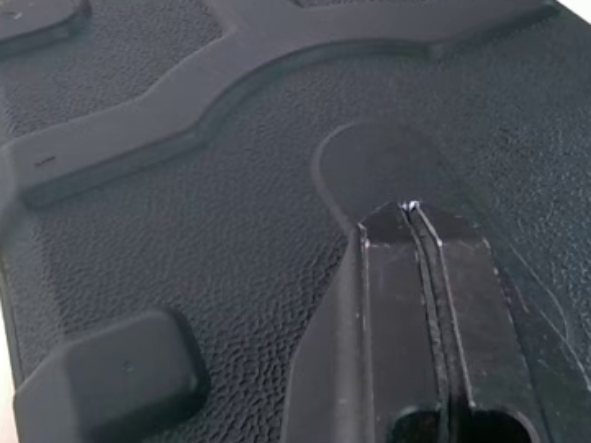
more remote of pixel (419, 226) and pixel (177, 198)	pixel (177, 198)
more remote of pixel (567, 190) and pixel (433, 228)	pixel (567, 190)
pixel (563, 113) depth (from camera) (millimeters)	124
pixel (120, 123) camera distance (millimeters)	129
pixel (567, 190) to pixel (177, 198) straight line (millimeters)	70
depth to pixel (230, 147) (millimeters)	123
